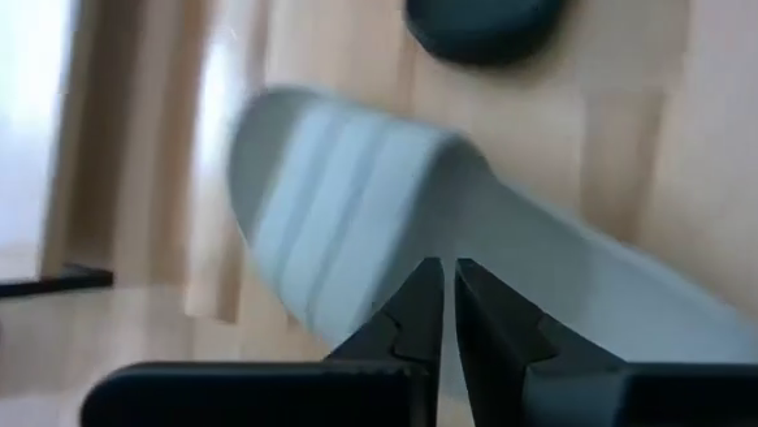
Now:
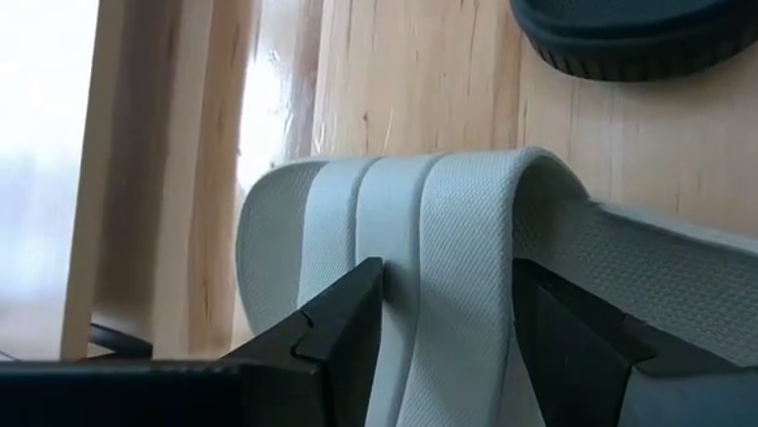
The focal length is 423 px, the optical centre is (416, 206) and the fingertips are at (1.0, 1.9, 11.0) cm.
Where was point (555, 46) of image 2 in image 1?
[430, 44]
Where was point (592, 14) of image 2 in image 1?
[450, 25]
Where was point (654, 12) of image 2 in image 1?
[484, 25]
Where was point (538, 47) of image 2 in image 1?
[421, 43]
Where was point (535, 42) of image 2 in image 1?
[418, 40]
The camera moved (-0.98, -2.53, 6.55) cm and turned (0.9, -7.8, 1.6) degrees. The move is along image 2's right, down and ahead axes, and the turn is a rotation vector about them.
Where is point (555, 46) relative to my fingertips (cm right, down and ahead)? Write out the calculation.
Match in image 1: (430, 44)
Lens distortion: small
Corrected for the turn = (430, 44) rotated by (-0.9, 7.8, -1.6) degrees = (484, 48)
Disparity in x = 484 − 555 = -71 px
Pixels from centre = 484 − 416 = 68 px
Depth = (focal length × move right − pixels from centre × move ahead) ÷ disparity = (423 × (-0.98) − 68 × 6.55) ÷ (-71) = (-414.54 − 445.4) ÷ (-71) = -859.94 ÷ (-71) = 12.1 cm
Right of the camera = (x − centre x) × depth ÷ focal length = (555 − 416) × 12.1 ÷ 423 = 4.0 cm
Down from the camera = (y − centre y) × depth ÷ focal length = (46 − 206) × 12.1 ÷ 423 = -4.6 cm
Offset = (right, down, depth) − fingertips = (4.0, -4.6, 12.1) − (1.0, 1.9, 11.0) = (3.0, -6.5, 1.1) cm
Would the fingertips close on that exact spot? no
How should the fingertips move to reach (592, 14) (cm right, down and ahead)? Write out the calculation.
Match in image 1: (450, 25)
Lens distortion: small
Corrected for the turn = (450, 25) rotated by (-0.9, 7.8, -1.6) degrees = (503, 28)
Disparity in x = 503 − 592 = -89 px
Pixels from centre = 503 − 416 = 87 px
Depth = (focal length × move right − pixels from centre × move ahead) ÷ disparity = (423 × (-0.98) − 87 × 6.55) ÷ (-89) = (-414.54 − 569.85) ÷ (-89) = -984.39 ÷ (-89) = 11.1 cm
Right of the camera = (x − centre x) × depth ÷ focal length = (592 − 416) × 11.1 ÷ 423 = 4.6 cm
Down from the camera = (y − centre y) × depth ÷ focal length = (14 − 206) × 11.1 ÷ 423 = -5.0 cm
Offset = (right, down, depth) − fingertips = (4.6, -5.0, 11.1) − (1.0, 1.9, 11.0) = (3.6, -6.9, 0.1) cm
Would the fingertips close on that exact spot? no
